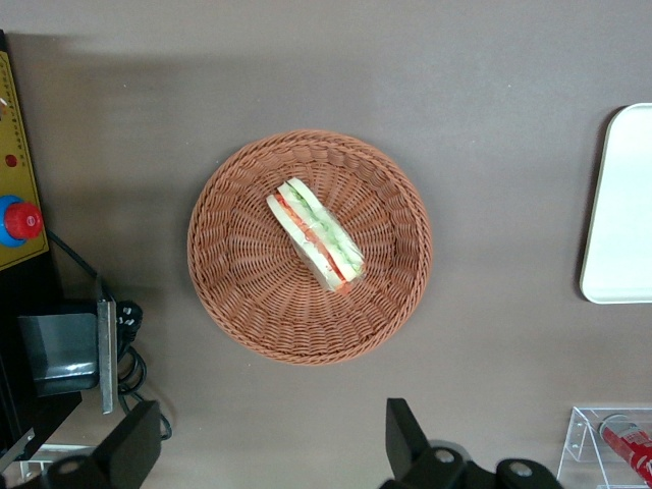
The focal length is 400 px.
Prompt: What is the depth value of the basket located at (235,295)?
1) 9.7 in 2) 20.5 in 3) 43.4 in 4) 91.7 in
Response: 2)

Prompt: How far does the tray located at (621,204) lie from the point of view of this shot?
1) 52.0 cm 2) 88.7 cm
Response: 1)

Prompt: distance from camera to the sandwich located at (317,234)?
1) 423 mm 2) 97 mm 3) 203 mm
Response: 1)

